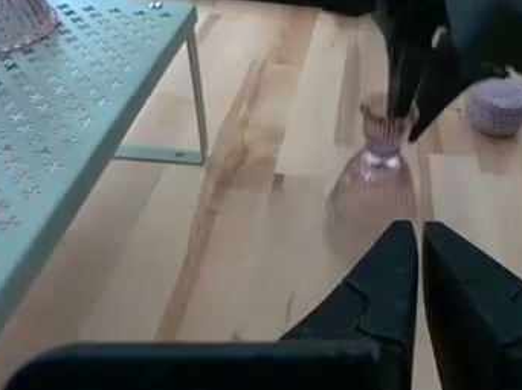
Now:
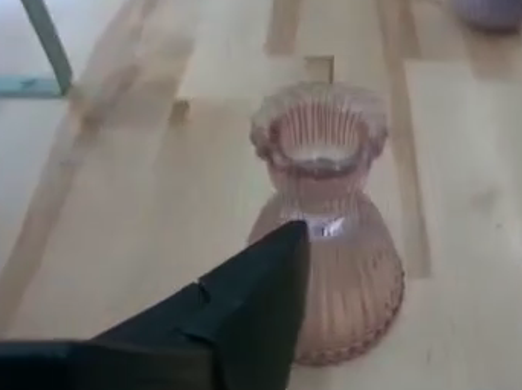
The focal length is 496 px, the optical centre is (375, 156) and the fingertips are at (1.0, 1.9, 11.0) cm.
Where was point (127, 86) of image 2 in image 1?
[242, 161]
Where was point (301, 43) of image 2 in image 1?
[357, 137]
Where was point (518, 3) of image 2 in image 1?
[514, 120]
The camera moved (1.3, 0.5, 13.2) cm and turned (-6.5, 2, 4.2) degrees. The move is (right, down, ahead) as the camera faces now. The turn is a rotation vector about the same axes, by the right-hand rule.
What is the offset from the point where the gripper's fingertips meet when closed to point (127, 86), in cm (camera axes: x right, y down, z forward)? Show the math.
In image 1: (242, 161)
Lens distortion: small
Corrected for the turn = (242, 161) rotated by (6.5, -2, -4.2) degrees = (221, 115)
Shift in x = 221 − 127 = 94 px
Pixels from centre = 221 − 375 = -154 px
Depth = (focal length × move right − pixels from centre × move ahead) ÷ shift = (496 × 1.3 − (-154) × 13.2) ÷ 94 = (644.8 − (-2032.8)) ÷ 94 = 2677.6 ÷ 94 = 28.5 cm
Right of the camera ≈ -14.4 cm
Down from the camera ≈ -4.1 cm
From the fingertips = (right, down, depth) − fingertips = (-14.4, -4.1, 28.5) − (1.0, 1.9, 11.0) = (-15.4, -6.0, 17.5) cm
Would the fingertips close on that exact spot? no
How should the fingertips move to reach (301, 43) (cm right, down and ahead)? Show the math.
In image 1: (357, 137)
Lens distortion: small
Corrected for the turn = (357, 137) rotated by (6.5, -2, -4.2) degrees = (336, 82)
Shift in y = 82 − 43 = 39 px
Pixels from centre = 82 − 156 = -74 px
Depth = (focal length × move down − pixels from centre × move ahead) ÷ shift = (496 × 0.5 − (-74) × 13.2) ÷ 39 = (248 − (-976.8)) ÷ 39 = 1224.8 ÷ 39 = 31.4 cm
Right of the camera = (x − centre x) × depth ÷ focal length = (301 − 375) × 31.4 ÷ 496 = -4.7 cm
Down from the camera = (y − centre y) × depth ÷ focal length = (43 − 156) × 31.4 ÷ 496 = -7.2 cm
From the fingertips = (right, down, depth) − fingertips = (-4.7, -7.2, 31.4) − (1.0, 1.9, 11.0) = (-5.7, -9.1, 20.4) cm
Would the fingertips close on that exact spot? no
